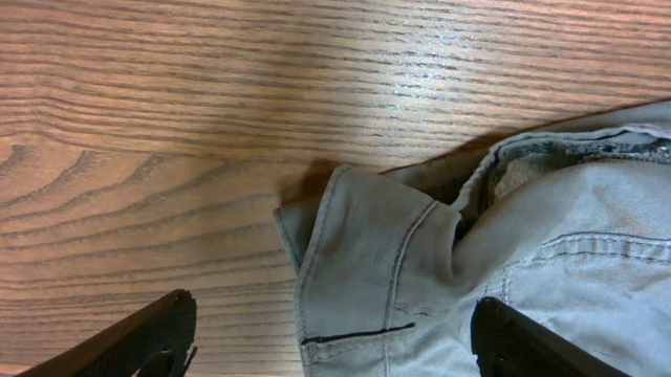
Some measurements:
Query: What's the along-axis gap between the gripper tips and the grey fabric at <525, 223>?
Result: 4.8 centimeters
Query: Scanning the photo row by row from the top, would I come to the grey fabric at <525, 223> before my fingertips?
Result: Yes
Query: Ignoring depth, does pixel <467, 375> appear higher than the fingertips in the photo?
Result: No
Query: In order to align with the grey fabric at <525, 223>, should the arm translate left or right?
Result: Right
